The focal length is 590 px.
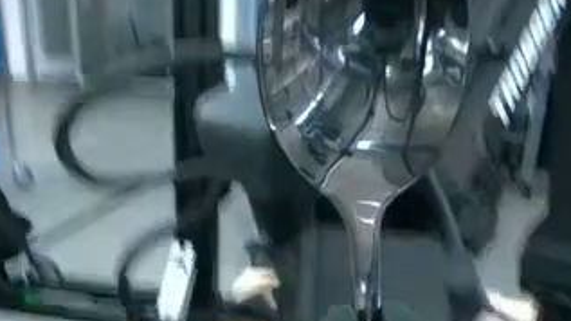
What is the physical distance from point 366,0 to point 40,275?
636 mm

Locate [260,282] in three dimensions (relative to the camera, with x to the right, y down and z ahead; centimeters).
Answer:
(-3.0, 14.8, 69.5)

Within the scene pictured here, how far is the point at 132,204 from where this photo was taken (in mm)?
3321

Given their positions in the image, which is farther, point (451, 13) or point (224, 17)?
point (224, 17)

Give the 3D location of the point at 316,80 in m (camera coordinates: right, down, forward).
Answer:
(0.007, -0.017, 0.132)

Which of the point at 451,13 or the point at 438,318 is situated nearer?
the point at 451,13

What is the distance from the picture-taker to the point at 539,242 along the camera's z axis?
505 mm

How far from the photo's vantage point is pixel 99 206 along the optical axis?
328.3cm

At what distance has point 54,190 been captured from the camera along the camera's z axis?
11.680ft

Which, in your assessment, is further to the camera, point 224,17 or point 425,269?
point 224,17

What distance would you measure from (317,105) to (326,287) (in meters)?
0.09

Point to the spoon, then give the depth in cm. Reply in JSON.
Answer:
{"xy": [366, 47], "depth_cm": 13.3}

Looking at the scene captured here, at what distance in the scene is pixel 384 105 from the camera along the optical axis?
13.2 centimetres

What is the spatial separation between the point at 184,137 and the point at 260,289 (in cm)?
23.9

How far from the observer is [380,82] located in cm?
13.2

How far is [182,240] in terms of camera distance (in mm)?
571

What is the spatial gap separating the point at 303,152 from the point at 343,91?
17 mm

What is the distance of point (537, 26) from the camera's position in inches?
13.08
